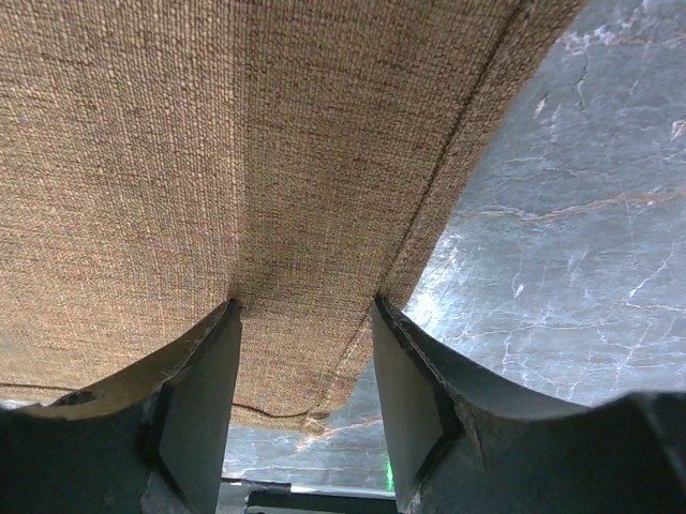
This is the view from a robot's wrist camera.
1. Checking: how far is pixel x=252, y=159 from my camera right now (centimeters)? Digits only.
10.9
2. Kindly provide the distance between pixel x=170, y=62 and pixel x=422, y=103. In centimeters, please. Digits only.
5.3
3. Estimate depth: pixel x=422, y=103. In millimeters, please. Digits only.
100
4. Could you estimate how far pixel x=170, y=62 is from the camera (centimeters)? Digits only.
9.1
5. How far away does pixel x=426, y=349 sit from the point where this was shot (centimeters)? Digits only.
10.3
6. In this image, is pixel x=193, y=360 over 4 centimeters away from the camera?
Yes.
